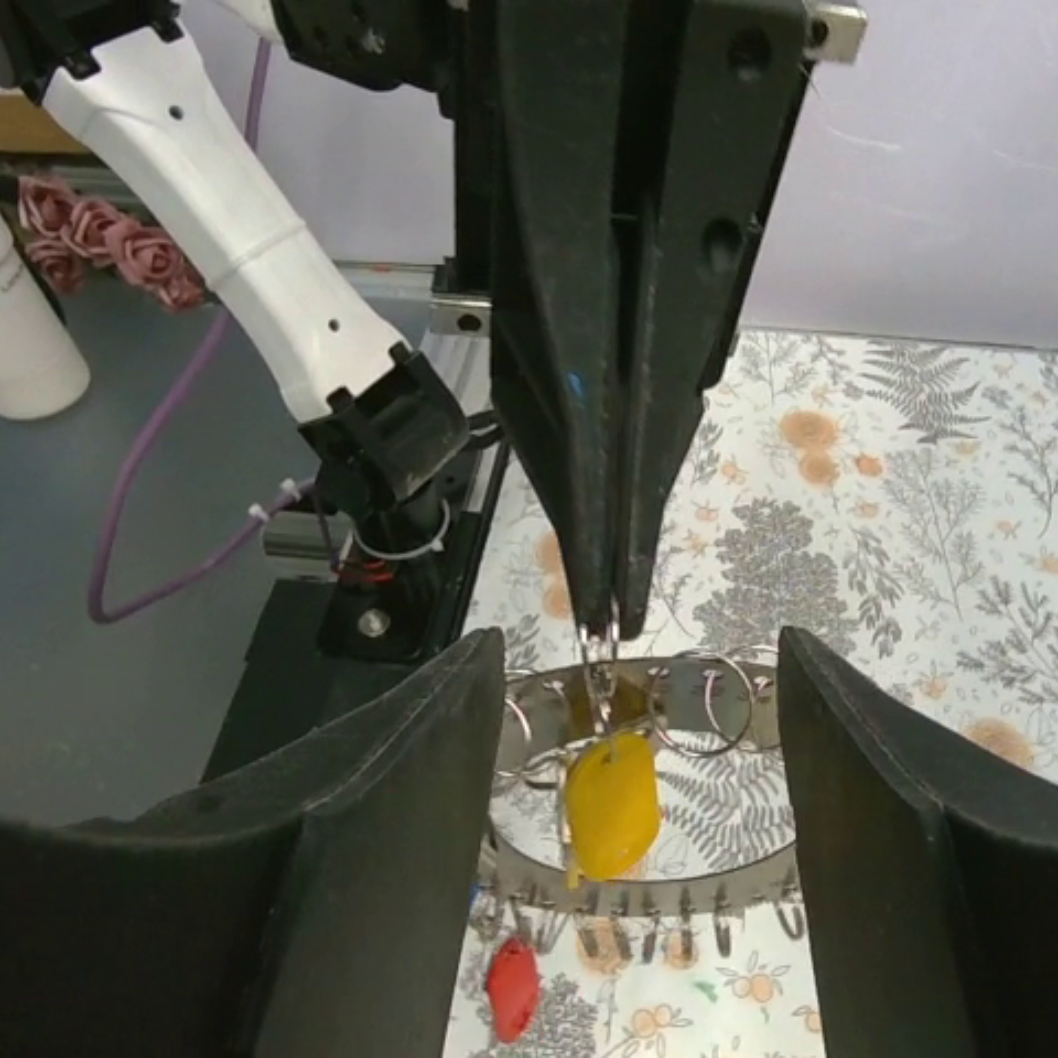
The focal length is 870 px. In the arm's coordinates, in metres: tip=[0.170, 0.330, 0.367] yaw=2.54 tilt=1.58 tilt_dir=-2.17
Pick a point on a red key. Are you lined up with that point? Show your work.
Red key: pixel (510, 981)
Where the gripper would land if it went straight down: (622, 1050)
Error right in the picture ≈ -0.056 m
Error up in the picture ≈ 0.027 m
Picture right, in the arm's axes = (cos(yaw), sin(yaw)) = (cos(2.54), sin(2.54)) = (-0.824, 0.566)
Picture up, in the arm's axes = (-sin(yaw), cos(yaw)) = (-0.566, -0.824)
Move = error right · picture right + error up · picture up = -0.056 · (-0.824, 0.566) + 0.027 · (-0.566, -0.824) = (0.031, -0.054) m
New position = tip + move = (0.170, 0.330) + (0.031, -0.054) = (0.201, 0.276) m
Length of the move = √(0.031² + (-0.054)²) = 0.062 m
Lined up (within 0.02 m)? 0.062 ≥ 0.02, so no
